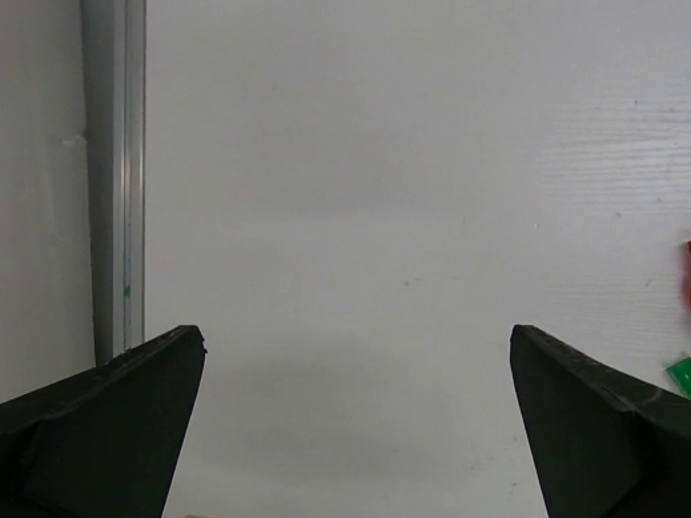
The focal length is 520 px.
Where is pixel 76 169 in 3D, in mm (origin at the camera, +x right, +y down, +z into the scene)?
(-230, -76, 459)

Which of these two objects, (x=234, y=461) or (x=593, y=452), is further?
(x=234, y=461)

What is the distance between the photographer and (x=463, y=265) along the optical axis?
0.336 metres

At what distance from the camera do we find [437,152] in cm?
34.0

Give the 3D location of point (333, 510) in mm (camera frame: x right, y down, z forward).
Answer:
(-8, 176, 358)

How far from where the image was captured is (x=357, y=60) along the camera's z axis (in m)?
0.354

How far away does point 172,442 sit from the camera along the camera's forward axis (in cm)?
13.1

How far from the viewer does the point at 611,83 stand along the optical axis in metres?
0.313

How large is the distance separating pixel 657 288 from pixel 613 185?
2.68 inches

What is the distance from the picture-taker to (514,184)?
32.8 centimetres

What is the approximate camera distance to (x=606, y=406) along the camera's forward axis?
86mm

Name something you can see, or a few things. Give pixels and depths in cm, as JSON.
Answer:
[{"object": "metal rail", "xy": [117, 152], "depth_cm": 41.4}]

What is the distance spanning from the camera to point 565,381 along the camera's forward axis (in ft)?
0.344

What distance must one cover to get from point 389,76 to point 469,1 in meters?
0.068

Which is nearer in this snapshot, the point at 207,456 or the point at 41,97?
the point at 207,456

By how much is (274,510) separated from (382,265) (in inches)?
7.60

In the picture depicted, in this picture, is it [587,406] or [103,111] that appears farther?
[103,111]

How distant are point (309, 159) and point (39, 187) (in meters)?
0.224
